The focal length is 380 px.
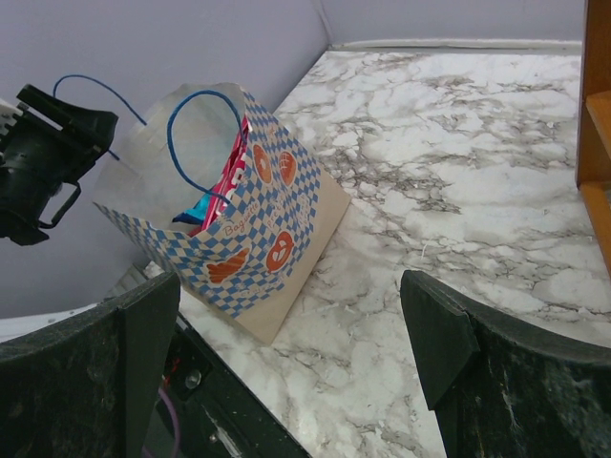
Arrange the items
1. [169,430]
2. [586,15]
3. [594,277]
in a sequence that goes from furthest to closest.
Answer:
[169,430], [594,277], [586,15]

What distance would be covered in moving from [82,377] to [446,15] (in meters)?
0.84

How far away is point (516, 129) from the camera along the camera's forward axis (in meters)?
0.56

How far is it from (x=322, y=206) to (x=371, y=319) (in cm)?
18.3

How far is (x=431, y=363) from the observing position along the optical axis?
0.12 metres

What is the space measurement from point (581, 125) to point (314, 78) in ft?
2.14

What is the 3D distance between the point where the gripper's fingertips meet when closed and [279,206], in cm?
32.8

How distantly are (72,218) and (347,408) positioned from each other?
0.63 metres

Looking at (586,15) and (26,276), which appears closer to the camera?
(586,15)

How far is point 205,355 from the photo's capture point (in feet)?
2.00

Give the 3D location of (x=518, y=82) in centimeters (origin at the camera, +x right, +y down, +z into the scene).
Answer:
(34.6, -24.2, 60.7)

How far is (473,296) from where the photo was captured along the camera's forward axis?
0.46 m

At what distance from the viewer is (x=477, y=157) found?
1.859 feet

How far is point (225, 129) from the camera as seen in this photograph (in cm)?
52.5

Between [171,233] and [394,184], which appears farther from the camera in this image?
[394,184]

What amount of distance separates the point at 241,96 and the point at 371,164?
298 millimetres

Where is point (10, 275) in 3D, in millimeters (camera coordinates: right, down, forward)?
(-563, 84, 703)

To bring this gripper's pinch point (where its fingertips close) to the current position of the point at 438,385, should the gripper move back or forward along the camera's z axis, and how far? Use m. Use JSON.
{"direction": "back", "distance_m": 0.039}

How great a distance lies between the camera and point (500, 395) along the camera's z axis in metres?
0.08

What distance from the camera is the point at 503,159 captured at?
1.781 feet

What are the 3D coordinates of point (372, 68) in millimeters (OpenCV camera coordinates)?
(144, -357, 822)

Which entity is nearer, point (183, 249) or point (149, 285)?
point (149, 285)

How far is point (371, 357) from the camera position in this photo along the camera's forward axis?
48.1cm

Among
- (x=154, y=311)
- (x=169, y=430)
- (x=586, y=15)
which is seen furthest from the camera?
(x=169, y=430)

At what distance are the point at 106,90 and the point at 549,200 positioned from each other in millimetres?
754

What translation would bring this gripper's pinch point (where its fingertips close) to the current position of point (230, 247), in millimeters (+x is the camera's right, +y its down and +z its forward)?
(-78, 0, 267)

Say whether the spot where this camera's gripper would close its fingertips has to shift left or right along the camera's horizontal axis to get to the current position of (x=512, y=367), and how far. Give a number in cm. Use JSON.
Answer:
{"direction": "right", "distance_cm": 4.6}
